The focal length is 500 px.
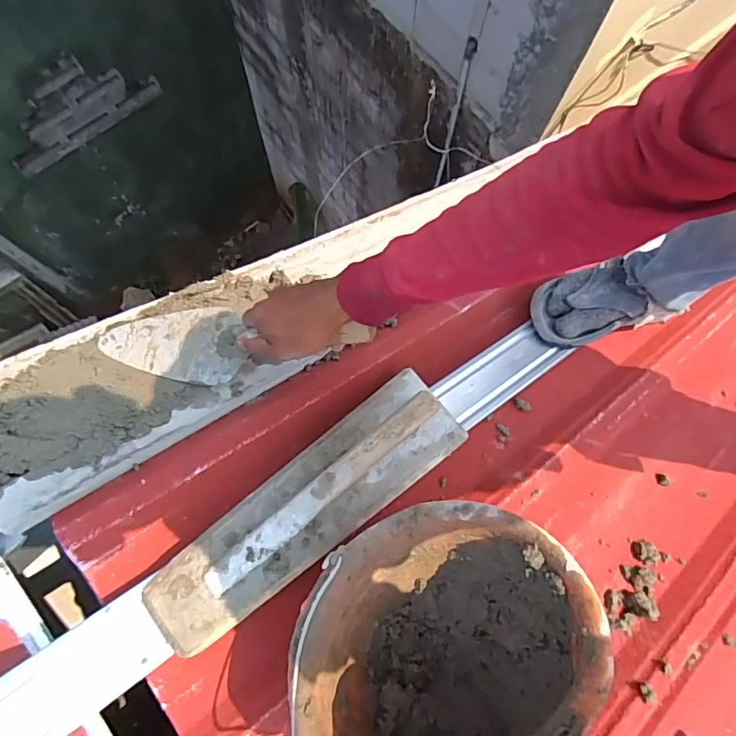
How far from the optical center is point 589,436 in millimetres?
713

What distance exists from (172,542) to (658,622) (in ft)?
1.986

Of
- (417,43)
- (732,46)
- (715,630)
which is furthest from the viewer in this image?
(417,43)

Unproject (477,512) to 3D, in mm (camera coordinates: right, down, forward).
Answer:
(108, 143, 491)

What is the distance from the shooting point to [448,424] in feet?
2.059

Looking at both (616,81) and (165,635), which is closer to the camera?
(165,635)

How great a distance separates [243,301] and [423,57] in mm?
2081

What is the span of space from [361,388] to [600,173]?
1.345 feet

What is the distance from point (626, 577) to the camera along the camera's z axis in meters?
0.658

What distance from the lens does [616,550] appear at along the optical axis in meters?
0.677

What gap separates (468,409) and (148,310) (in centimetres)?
41.4

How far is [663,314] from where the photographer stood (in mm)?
762

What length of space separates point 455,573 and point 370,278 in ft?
1.055

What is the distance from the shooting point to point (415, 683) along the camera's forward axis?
19.43 inches

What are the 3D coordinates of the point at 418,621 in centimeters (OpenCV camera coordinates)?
(5.3, 27.0, 52.3)

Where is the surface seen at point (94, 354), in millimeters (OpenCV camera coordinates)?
(-304, -14, 541)

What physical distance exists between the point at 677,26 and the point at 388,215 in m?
1.843

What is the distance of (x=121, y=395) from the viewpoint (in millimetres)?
528

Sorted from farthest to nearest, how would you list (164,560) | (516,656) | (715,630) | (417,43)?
(417,43) → (715,630) → (164,560) → (516,656)

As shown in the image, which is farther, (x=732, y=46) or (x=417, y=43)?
(x=417, y=43)

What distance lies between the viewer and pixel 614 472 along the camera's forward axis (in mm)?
732

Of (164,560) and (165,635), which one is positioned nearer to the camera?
(165,635)

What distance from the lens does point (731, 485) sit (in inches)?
30.41
